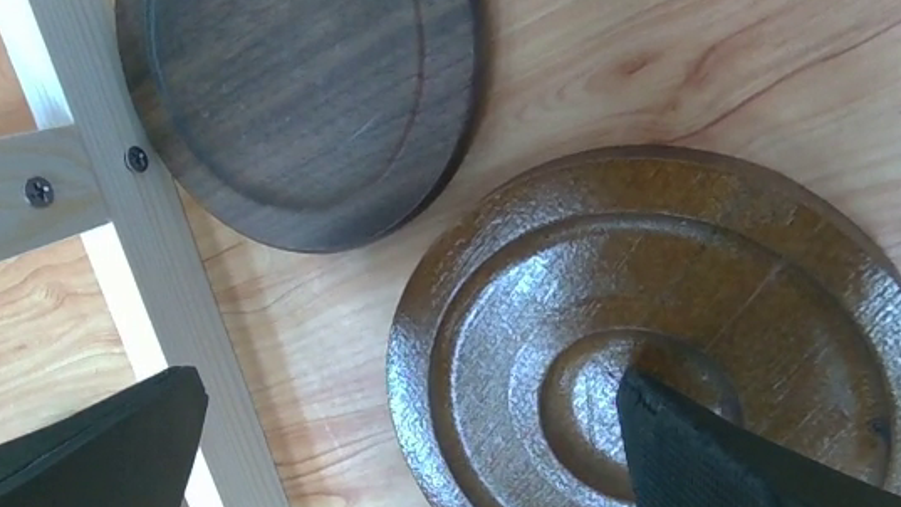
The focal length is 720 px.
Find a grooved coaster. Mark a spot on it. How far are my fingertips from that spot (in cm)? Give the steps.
Where the fingertips would meet: pixel (402, 385), depth ≈ 14.9 cm
Grooved coaster: pixel (653, 259), depth ≈ 13.0 cm
Ahead = object depth - fingertip depth = 13.0 - 14.9 = -1.9 cm
Right of the fingertips ≈ 4.6 cm
Down from the fingertips ≈ -2.5 cm
Distance = sqrt(ahead^2 + right^2 + down^2) = sqrt((-1.9)^2 + 4.6^2 + (-2.5)^2) = 5.6 cm
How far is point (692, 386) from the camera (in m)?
0.136
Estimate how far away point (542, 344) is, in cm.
14.4
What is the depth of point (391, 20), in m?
0.141
